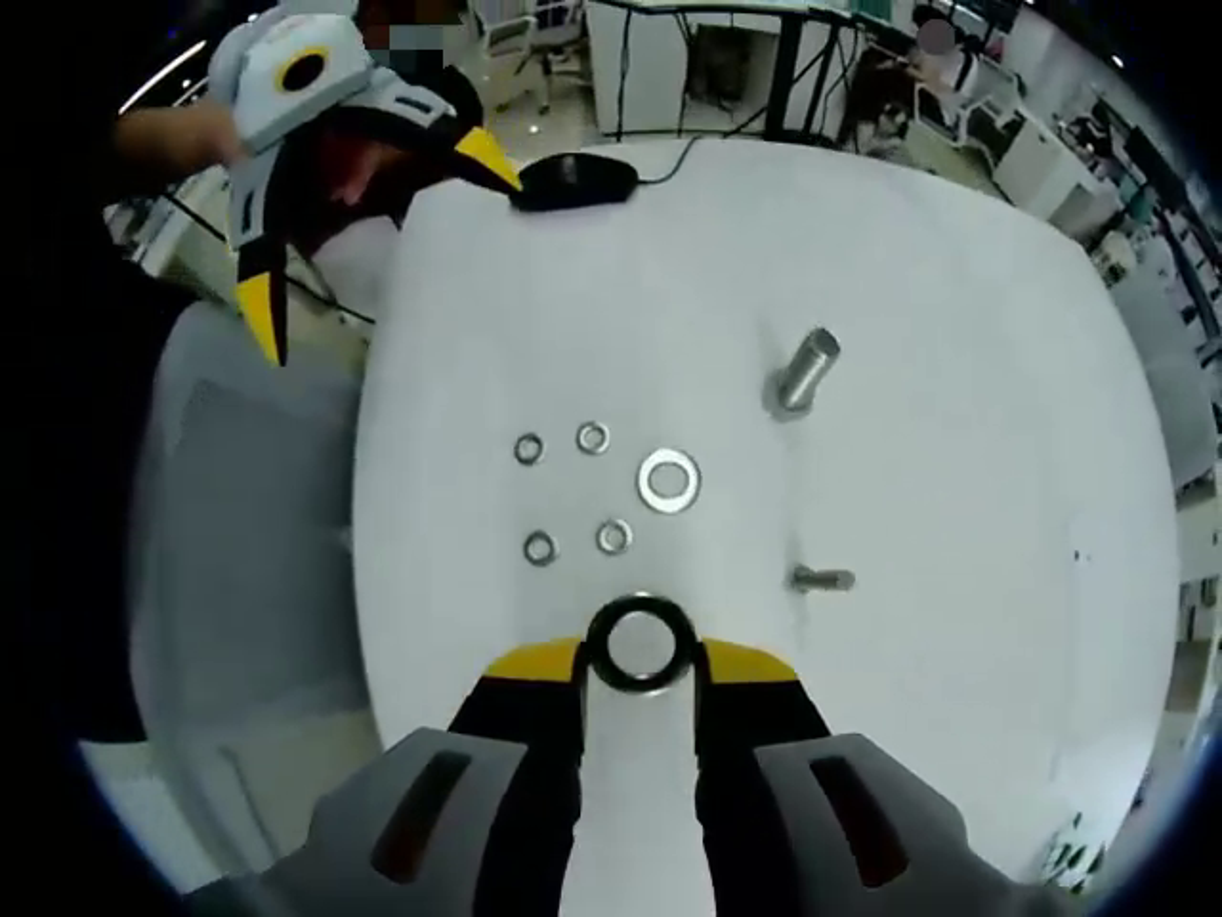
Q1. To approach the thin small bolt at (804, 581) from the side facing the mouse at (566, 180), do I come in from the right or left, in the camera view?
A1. left

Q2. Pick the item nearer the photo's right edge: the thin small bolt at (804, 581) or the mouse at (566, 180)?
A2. the thin small bolt

